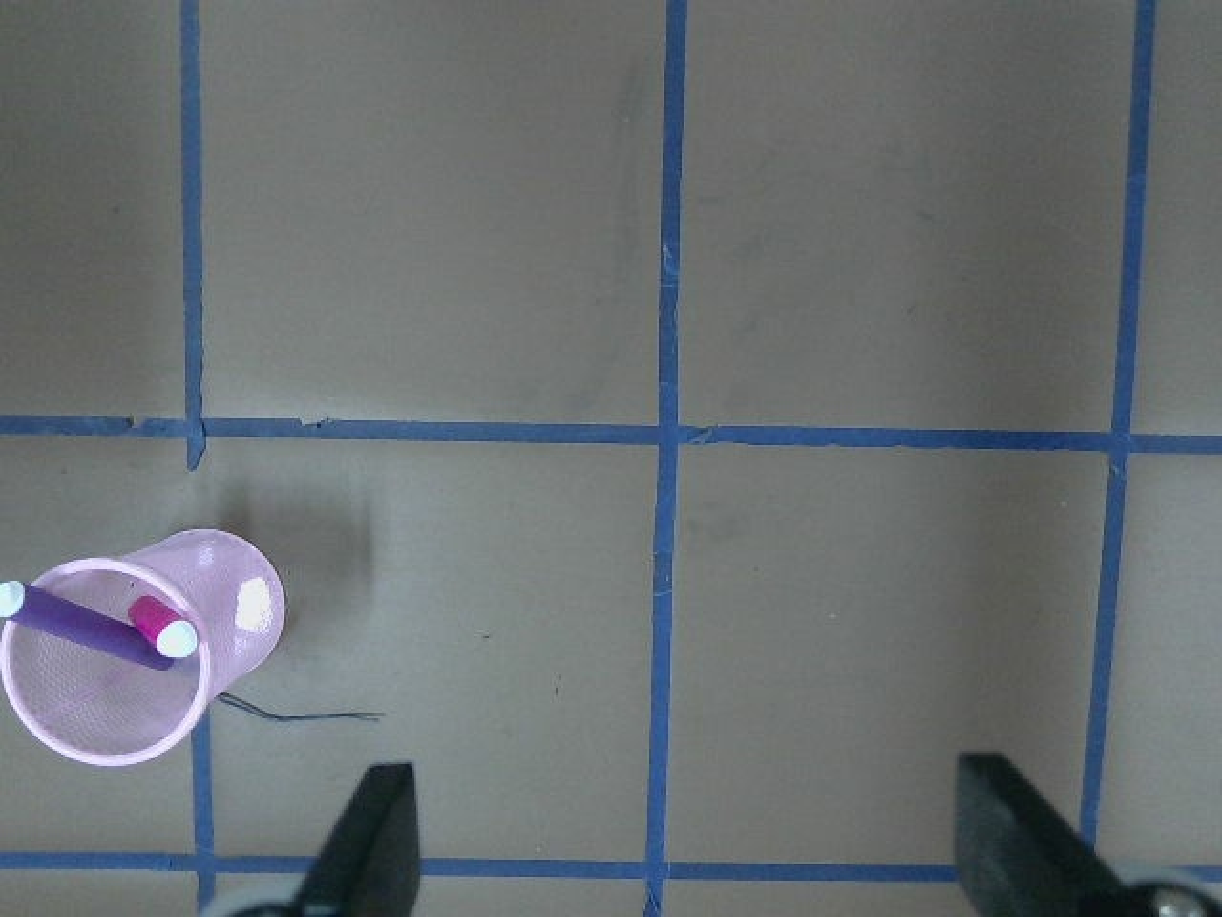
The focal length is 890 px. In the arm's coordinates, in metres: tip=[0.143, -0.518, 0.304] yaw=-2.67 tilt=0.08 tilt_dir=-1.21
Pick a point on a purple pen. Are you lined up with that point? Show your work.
Purple pen: at (31, 606)
Going straight down, the gripper lands at: (635, 548)
Error right in the image ≈ -0.235 m
Error up in the image ≈ 0.000 m
Image right, in the arm's axes = (cos(yaw), sin(yaw)) = (cos(-2.67), sin(-2.67)) = (-0.891, -0.454)
Image up, in the arm's axes = (-sin(yaw), cos(yaw)) = (0.454, -0.891)
Move = error right × image right + error up × image up = -0.235 × (-0.891, -0.454) + 0.000 × (0.454, -0.891) = (0.209, 0.107) m
Target = tip + move = (0.143, -0.518) + (0.209, 0.107) = (0.352, -0.411) m
Length of the move = √(0.209² + 0.107²) = 0.235 m
Lined up (within 0.02 m)? 0.235 ≥ 0.02, so no
